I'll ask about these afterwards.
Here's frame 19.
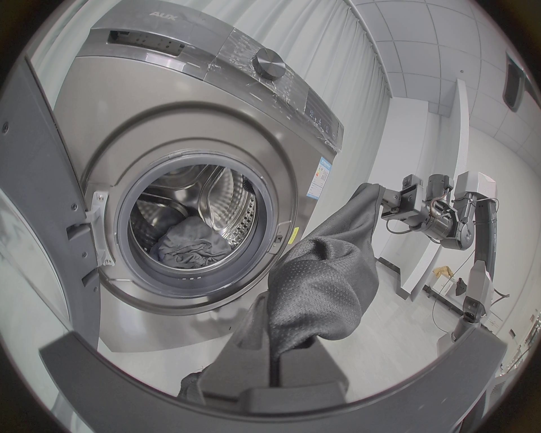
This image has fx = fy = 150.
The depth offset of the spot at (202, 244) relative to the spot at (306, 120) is 14.9 centimetres.
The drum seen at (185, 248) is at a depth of 38.4 centimetres.
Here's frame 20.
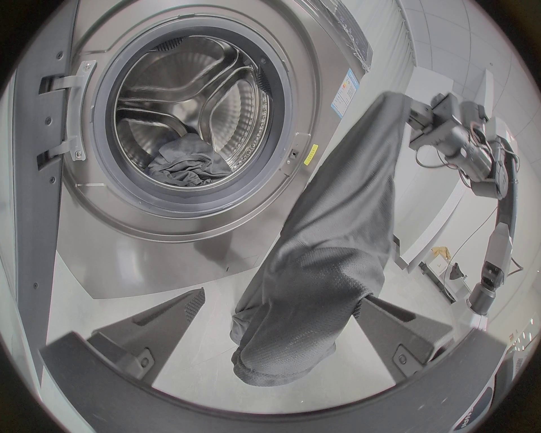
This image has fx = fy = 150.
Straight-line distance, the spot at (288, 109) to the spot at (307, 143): 10.0 centimetres.
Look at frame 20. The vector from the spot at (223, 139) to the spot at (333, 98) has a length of 39.1 centimetres.
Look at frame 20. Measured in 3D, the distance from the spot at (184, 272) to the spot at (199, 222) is 17.6 centimetres.
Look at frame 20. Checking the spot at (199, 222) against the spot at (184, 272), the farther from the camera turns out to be the spot at (184, 272).
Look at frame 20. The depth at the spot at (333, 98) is 25.2 centimetres.
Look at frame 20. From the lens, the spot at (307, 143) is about 30.9 centimetres away.
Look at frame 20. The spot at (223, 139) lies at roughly 48.9 centimetres from the camera.
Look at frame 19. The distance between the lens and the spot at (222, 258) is 41.2 centimetres.
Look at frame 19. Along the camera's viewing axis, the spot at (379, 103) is 150.3 centimetres out.
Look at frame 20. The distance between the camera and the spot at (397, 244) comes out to 174.1 centimetres.
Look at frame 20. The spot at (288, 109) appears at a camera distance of 22.8 centimetres.
